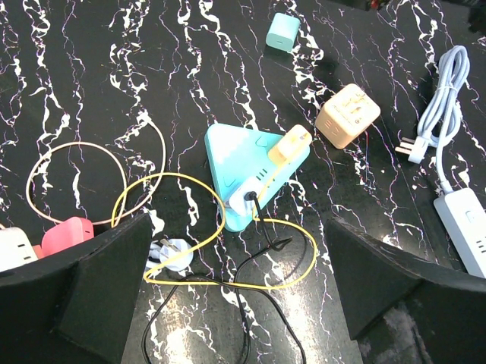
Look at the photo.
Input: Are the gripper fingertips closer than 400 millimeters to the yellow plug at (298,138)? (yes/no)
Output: yes
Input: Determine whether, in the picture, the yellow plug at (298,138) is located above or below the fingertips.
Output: above
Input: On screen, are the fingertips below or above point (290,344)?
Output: above
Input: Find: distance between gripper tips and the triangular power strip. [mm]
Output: 225 millimeters
